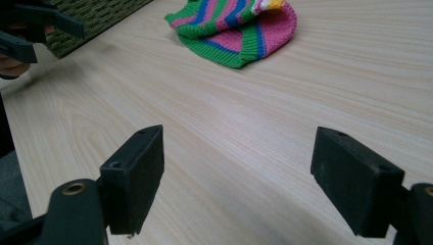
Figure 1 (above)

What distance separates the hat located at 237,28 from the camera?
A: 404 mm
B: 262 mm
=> B: 262 mm
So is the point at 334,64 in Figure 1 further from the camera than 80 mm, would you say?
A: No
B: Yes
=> B: Yes
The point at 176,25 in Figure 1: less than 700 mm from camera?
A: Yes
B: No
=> A: Yes
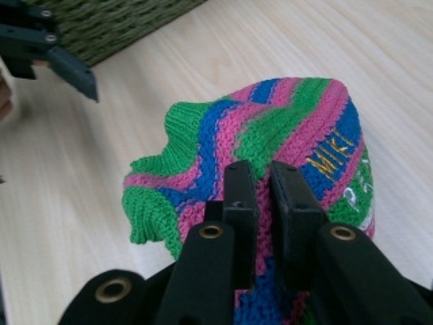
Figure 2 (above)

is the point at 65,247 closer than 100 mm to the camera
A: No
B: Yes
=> A: No
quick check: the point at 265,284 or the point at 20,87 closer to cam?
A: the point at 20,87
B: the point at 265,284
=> B: the point at 265,284
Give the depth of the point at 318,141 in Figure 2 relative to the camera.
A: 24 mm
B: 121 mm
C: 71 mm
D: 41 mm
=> B: 121 mm
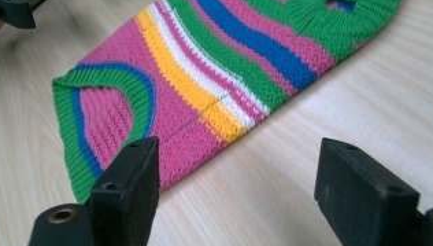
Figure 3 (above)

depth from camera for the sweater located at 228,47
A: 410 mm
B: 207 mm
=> B: 207 mm
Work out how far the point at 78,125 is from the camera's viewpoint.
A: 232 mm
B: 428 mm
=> A: 232 mm
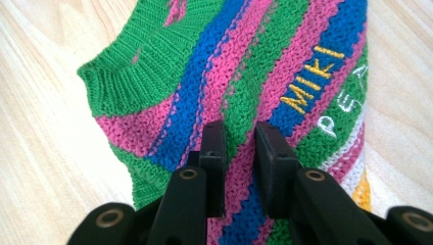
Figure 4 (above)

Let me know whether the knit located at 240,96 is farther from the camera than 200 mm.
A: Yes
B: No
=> B: No
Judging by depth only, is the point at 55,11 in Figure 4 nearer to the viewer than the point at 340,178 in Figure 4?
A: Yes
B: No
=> B: No
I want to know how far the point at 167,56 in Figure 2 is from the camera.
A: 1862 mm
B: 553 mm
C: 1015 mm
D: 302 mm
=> D: 302 mm
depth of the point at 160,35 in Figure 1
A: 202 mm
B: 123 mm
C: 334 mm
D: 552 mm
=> C: 334 mm
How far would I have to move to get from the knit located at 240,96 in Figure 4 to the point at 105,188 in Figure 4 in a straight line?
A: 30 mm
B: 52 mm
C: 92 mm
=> C: 92 mm
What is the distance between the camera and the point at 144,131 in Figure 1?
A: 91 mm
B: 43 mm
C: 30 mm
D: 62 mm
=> A: 91 mm
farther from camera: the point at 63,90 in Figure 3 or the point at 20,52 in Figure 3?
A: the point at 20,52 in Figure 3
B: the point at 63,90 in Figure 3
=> A: the point at 20,52 in Figure 3
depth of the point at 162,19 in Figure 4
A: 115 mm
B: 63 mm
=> A: 115 mm
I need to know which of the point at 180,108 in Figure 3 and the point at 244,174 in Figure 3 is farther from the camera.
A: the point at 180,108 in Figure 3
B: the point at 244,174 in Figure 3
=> A: the point at 180,108 in Figure 3
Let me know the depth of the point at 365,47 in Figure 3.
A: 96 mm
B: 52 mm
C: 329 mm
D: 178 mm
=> D: 178 mm
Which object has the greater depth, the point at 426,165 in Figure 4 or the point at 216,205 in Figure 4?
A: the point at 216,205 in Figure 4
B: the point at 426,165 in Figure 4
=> B: the point at 426,165 in Figure 4
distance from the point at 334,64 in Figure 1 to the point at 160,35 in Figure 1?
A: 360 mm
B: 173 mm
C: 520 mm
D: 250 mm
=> D: 250 mm
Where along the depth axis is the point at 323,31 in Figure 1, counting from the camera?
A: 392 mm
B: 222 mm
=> B: 222 mm
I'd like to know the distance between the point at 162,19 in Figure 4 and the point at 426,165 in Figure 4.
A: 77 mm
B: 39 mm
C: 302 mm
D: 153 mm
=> D: 153 mm
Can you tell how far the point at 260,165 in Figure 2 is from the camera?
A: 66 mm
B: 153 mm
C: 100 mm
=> C: 100 mm
